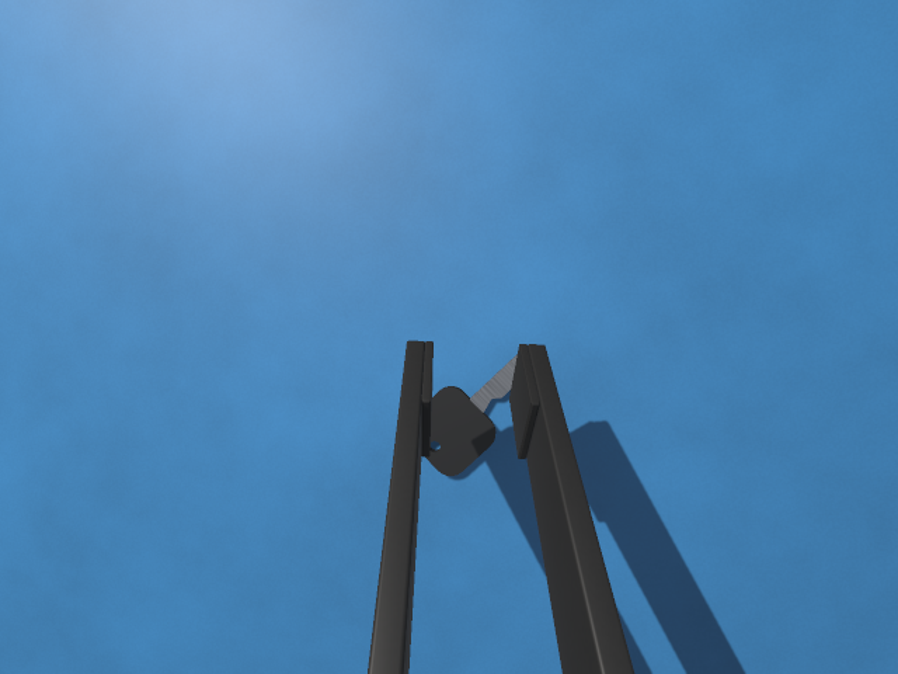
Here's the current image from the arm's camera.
how far the key near column 465, row 423 from gripper fingers
Answer:
The key near column 465, row 423 lies roughly 3.5 centimetres from the fingertips.
Please estimate how far point column 174, row 469 lies ahead of the gripper tips along its pointing axis.
Answer:
The along-axis distance from the fingertips to point column 174, row 469 works out to 0.9 centimetres.
What's the approach-axis offset to point column 303, row 47 from the fingertips?
Answer:
Measured along the approach axis, the fingertips are short of point column 303, row 47 by 9.0 centimetres.
With 15 centimetres more along my pointing direction, would I still be short of point column 142, row 211? Yes or no?
Answer:
No.
In image terms, is point column 142, row 211 left of the end effector? Yes or no?
Answer:
Yes.
